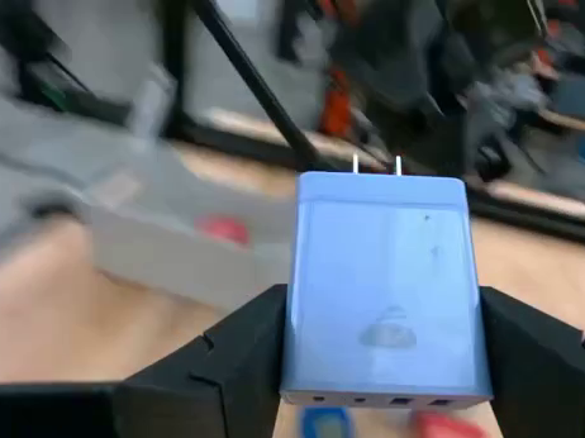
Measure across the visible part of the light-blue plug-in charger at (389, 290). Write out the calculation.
True span ~ 4.2 cm
Edge pixels: (289, 287), (478, 294)
Span in the image = sqrt((478 - 289)**2 + (294 - 287)**2) = 189 px
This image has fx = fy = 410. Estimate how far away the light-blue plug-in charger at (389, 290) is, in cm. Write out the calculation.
Depth = focal length * true span / span in the image = 410 * 4.2 / 189 = 9.1 cm
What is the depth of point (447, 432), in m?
0.276
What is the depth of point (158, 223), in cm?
31.9
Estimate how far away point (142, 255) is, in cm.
34.0
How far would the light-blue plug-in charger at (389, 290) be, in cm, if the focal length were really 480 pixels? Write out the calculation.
Depth = focal length * true span / span in the image = 480 * 4.2 / 189 = 10.7 cm
